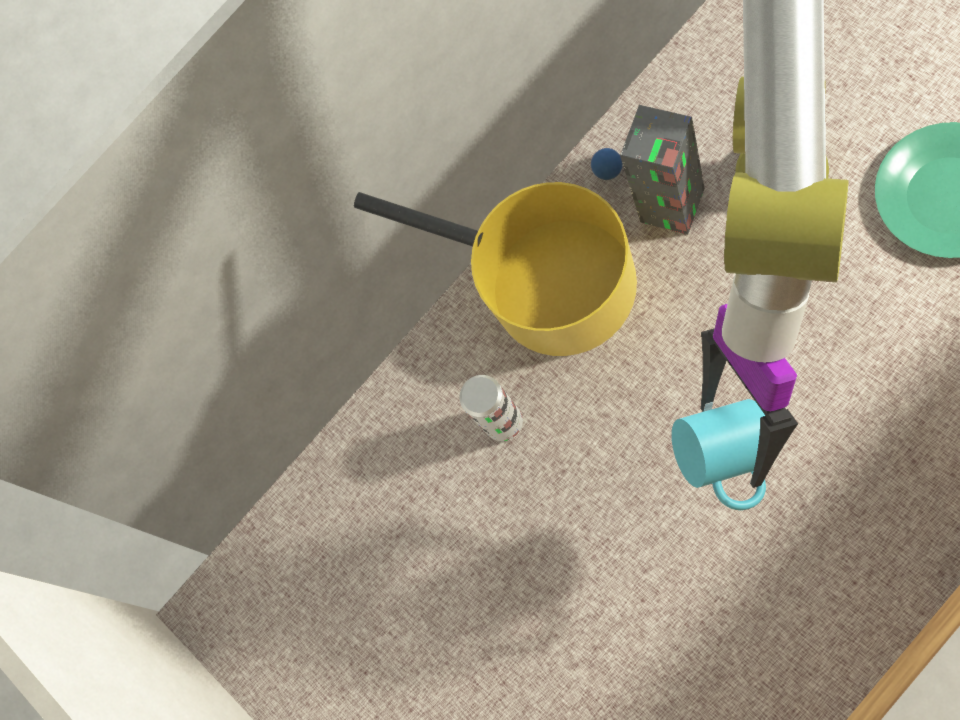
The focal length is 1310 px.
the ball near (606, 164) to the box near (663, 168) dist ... 0.20 metres
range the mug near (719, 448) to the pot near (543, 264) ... 0.49 metres
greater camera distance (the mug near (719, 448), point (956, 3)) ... point (956, 3)
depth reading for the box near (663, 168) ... 1.56 metres
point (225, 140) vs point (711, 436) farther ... point (225, 140)
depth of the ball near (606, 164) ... 1.75 metres
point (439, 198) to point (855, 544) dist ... 1.00 metres
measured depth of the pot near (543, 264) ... 1.77 metres
